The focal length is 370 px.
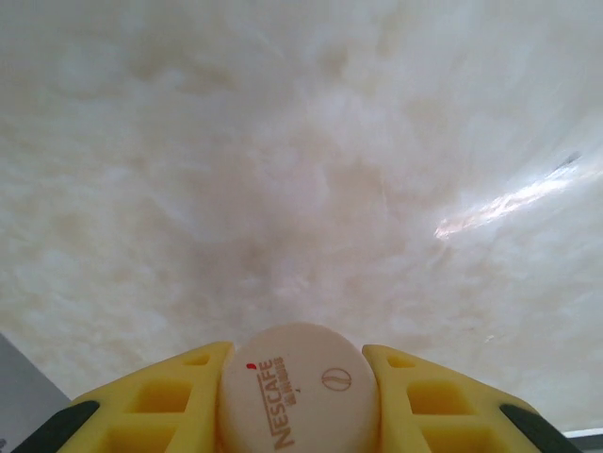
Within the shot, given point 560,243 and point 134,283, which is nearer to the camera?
point 560,243

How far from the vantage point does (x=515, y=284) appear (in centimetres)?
19.3

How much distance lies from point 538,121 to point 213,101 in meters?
0.15

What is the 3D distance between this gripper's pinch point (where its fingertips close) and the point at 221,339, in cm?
18.4

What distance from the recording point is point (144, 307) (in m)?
0.27

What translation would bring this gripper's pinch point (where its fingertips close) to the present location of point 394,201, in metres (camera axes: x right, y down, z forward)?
(0.049, -0.048, 0.093)

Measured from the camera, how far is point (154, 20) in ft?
0.56

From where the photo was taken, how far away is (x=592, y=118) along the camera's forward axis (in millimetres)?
151

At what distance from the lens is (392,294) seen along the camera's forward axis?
214 millimetres

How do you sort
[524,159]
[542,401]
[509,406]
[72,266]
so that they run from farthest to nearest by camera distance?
1. [72,266]
2. [542,401]
3. [524,159]
4. [509,406]

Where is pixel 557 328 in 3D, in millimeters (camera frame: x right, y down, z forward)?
(143, 54, 199)

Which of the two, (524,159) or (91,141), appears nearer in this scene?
(524,159)

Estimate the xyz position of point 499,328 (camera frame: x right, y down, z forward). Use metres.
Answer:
(0.116, 0.056, 0.208)

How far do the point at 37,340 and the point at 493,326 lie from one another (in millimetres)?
361

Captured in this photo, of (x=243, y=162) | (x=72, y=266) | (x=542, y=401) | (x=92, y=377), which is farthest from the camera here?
(x=92, y=377)

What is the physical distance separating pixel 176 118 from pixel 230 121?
30mm

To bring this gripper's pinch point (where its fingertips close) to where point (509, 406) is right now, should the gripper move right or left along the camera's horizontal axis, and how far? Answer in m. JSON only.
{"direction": "right", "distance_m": 0.036}

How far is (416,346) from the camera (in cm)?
22.7

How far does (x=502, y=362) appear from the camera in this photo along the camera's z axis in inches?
8.60

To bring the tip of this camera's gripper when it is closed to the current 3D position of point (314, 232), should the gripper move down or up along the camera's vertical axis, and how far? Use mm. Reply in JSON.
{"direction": "up", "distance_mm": 33}

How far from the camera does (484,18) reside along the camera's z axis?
0.470 feet

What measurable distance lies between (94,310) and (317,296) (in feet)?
0.59

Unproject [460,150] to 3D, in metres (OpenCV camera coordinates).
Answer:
(0.075, -0.036, 0.168)

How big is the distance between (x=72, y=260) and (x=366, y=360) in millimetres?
255

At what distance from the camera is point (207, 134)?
193 mm

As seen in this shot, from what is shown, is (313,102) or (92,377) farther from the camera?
(92,377)
